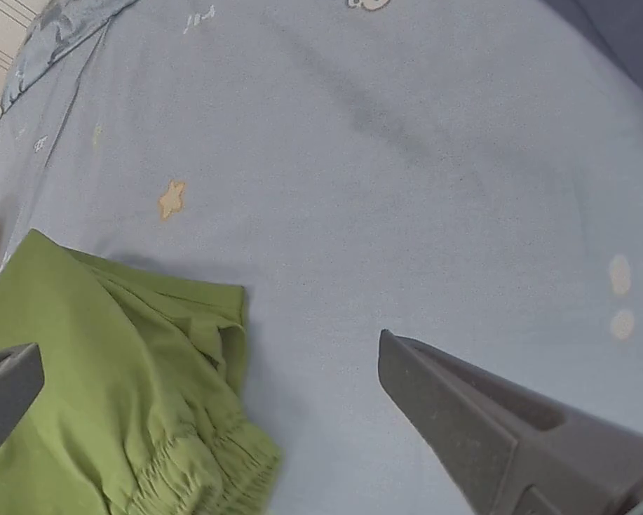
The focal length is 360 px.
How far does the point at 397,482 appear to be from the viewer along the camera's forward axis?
0.158 meters

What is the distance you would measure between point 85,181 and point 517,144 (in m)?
0.420

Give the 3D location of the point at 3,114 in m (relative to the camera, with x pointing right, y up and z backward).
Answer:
(-1.033, 0.438, -0.824)

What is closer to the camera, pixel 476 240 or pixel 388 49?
pixel 476 240

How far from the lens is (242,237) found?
0.233 metres

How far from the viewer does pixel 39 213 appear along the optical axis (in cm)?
40.0

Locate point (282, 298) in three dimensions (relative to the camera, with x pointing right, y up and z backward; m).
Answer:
(-0.021, -0.023, -0.208)

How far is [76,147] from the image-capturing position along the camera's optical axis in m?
0.406

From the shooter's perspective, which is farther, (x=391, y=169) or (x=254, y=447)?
(x=391, y=169)

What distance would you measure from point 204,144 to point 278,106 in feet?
0.241

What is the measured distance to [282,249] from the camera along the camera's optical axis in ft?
0.715

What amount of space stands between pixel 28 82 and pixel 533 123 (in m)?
1.133

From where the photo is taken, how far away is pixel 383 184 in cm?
20.0

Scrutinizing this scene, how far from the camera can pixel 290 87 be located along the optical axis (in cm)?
25.0

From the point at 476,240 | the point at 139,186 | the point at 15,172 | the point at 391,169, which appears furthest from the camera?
the point at 15,172

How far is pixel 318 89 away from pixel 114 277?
7.45 inches

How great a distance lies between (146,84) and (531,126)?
1.267 feet

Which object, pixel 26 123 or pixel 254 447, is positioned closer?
pixel 254 447

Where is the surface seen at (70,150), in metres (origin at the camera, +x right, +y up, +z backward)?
(-0.349, 0.141, -0.413)

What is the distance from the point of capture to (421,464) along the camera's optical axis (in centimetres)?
15.6

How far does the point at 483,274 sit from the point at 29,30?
145.9cm

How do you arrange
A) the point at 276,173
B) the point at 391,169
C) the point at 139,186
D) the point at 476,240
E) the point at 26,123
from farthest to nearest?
the point at 26,123, the point at 139,186, the point at 276,173, the point at 391,169, the point at 476,240

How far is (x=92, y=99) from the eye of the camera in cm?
43.1
